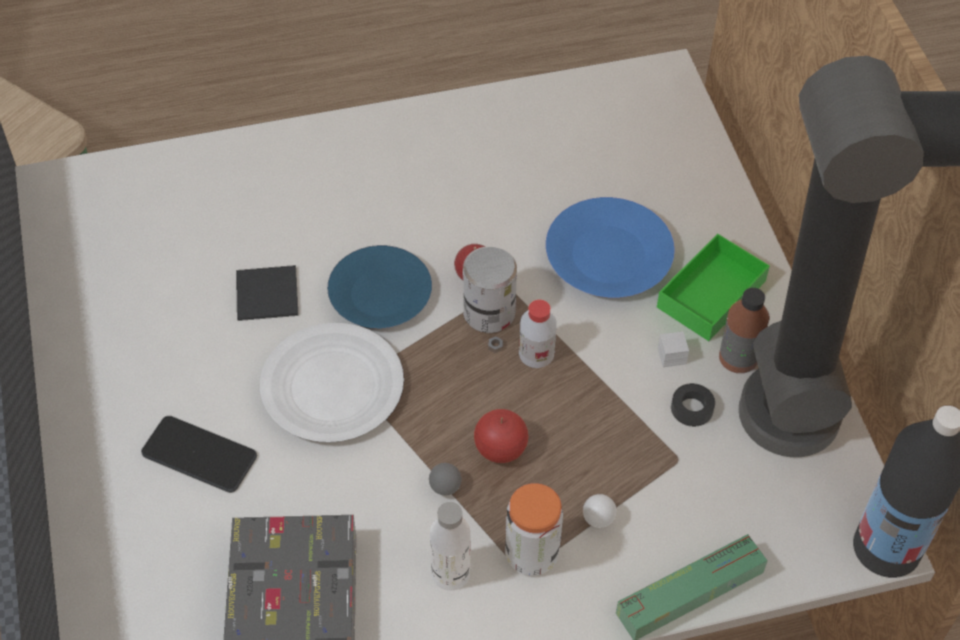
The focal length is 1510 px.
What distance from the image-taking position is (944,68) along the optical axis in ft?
11.07

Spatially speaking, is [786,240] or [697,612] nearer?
[697,612]

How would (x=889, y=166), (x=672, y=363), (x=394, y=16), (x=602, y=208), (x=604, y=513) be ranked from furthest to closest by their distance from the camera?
(x=394, y=16)
(x=602, y=208)
(x=672, y=363)
(x=604, y=513)
(x=889, y=166)

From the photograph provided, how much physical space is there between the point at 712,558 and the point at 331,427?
53.3cm

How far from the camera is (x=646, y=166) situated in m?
2.32

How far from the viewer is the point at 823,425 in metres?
1.98

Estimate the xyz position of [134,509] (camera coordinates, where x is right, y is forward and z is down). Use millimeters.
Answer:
(-450, 1964, 247)

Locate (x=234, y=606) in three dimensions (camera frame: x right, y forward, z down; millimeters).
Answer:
(-296, 1818, 346)

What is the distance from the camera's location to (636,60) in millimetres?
2460

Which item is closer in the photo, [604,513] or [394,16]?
[604,513]

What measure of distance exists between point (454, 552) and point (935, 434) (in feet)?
1.89

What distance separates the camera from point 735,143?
2.48 m

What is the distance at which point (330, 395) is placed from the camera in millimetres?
2063

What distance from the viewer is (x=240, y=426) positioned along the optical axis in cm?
204.0

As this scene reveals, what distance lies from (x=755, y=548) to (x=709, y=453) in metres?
0.17

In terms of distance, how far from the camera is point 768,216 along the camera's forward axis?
2399mm

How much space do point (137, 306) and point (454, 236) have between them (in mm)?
471
